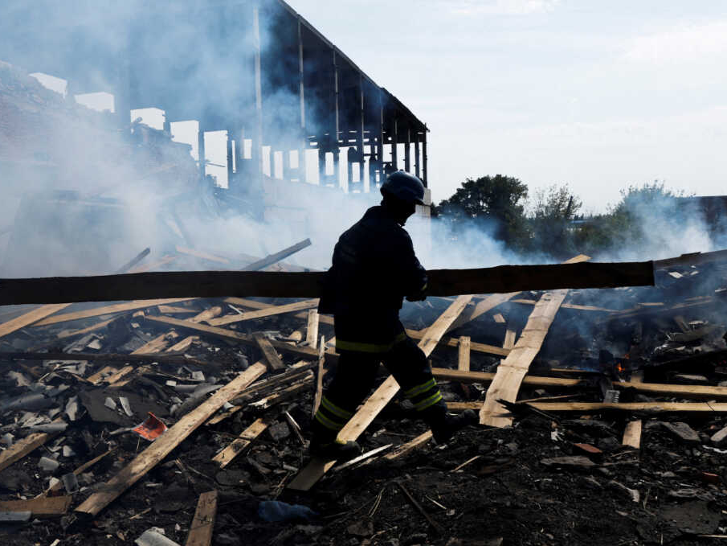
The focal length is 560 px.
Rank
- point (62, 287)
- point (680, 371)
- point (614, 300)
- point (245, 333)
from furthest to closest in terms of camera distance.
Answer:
1. point (614, 300)
2. point (245, 333)
3. point (680, 371)
4. point (62, 287)

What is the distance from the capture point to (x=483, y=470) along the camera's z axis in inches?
136

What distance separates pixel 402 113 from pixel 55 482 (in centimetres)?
1768

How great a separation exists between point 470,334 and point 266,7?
29.3ft

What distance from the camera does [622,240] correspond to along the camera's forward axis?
1807 centimetres

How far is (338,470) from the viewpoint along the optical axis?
3.59 m

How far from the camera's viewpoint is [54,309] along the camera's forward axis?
6.46 meters

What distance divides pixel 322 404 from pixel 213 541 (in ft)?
3.33

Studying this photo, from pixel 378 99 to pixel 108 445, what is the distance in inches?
618

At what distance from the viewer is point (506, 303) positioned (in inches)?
307

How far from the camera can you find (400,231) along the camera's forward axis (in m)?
3.44

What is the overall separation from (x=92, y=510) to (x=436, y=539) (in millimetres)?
1908

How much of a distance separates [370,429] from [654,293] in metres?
5.35

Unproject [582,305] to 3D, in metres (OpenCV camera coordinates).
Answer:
(2.92, 0.43, 7.75)

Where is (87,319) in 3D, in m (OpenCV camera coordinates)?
(-3.37, 0.57, 6.69)

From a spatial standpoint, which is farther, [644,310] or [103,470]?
[644,310]

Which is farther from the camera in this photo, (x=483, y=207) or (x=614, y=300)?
(x=483, y=207)

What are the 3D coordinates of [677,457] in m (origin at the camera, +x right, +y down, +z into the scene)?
(1.97, 1.16, 3.67)

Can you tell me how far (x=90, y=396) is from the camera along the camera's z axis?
450cm

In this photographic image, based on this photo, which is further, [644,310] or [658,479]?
[644,310]

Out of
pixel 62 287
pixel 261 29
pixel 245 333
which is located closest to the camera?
pixel 62 287

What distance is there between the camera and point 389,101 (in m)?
18.4

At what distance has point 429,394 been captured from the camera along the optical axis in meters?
3.66
